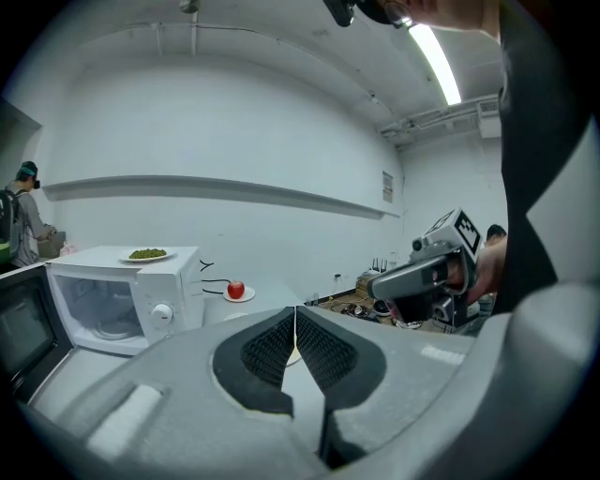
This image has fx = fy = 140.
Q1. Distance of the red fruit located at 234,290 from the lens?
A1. 0.59 metres.

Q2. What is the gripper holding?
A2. Nothing visible

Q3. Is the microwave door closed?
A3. No, the microwave door is open.

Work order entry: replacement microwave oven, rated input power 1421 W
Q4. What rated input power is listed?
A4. 1421 W

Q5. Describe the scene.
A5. A wide fisheye view from a gripper shows a white room with an open white microwave, which has a plate of green food on top. A red, round item sits on a white plate nearby. A person with a backpack stands at the left, and someone at the right holds a handheld device with a black-and-white marker.

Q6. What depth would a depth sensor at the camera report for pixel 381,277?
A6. 0.16 metres.

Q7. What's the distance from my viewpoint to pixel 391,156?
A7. 2.41 metres.

